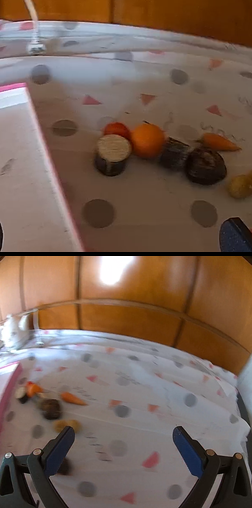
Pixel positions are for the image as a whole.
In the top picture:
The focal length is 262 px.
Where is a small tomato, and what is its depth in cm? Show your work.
Pixel: (116, 129)
Endpoints: (105, 127), (130, 133)
Size in pixels = sqrt((130 - 105)^2 + (133 - 127)^2) = 26 px
Real size: about 2.8 cm
Distance from the camera = focal length * real size / size in pixels = 262 * 2.8 / 26 = 28.2 cm
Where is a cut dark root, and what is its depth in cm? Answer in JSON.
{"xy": [111, 154], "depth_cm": 25.5}
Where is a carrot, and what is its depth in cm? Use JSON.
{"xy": [219, 142], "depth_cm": 30.2}
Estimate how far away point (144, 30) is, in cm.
48.9
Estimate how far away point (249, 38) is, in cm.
49.6
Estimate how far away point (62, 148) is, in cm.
28.6
